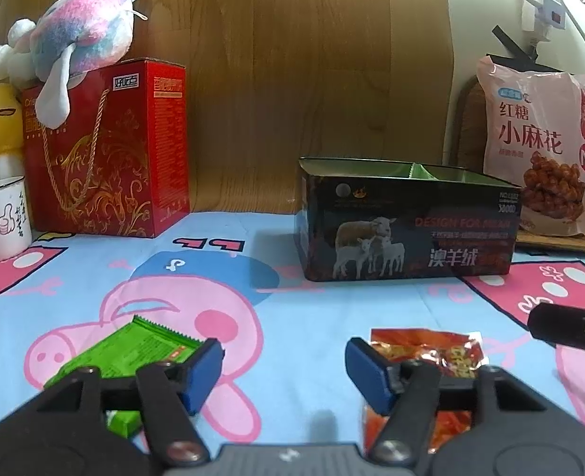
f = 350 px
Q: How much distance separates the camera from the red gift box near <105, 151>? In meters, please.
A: ~0.338 m
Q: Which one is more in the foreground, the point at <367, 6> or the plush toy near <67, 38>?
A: the plush toy near <67, 38>
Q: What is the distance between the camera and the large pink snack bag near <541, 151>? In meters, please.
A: ~0.363 m
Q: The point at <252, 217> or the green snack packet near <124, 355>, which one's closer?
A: the green snack packet near <124, 355>
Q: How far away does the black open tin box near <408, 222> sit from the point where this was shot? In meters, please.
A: ~0.262 m
